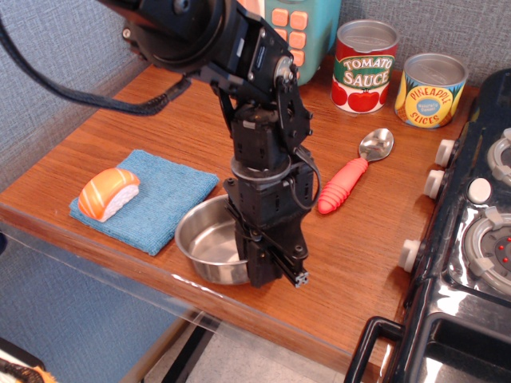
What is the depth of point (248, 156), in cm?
30.8
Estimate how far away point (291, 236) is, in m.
0.326
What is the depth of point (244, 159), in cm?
31.1
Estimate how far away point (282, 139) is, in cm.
30.3
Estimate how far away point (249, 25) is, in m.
0.241
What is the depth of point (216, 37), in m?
0.207
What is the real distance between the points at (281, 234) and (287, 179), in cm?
3.8
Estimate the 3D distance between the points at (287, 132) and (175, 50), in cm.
10.7
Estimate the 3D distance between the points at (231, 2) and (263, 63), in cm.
5.3
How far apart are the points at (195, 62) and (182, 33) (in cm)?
1.6
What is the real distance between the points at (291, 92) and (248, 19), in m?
0.053
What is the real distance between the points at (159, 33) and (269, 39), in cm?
7.0
